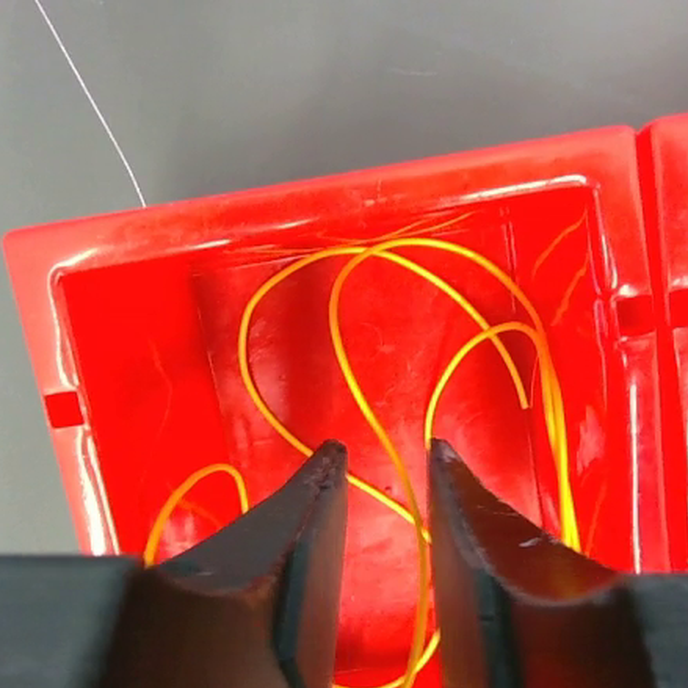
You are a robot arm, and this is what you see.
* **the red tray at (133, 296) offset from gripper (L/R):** 5.8 centimeters left
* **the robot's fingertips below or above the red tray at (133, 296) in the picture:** below
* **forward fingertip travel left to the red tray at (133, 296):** 2.3 centimeters
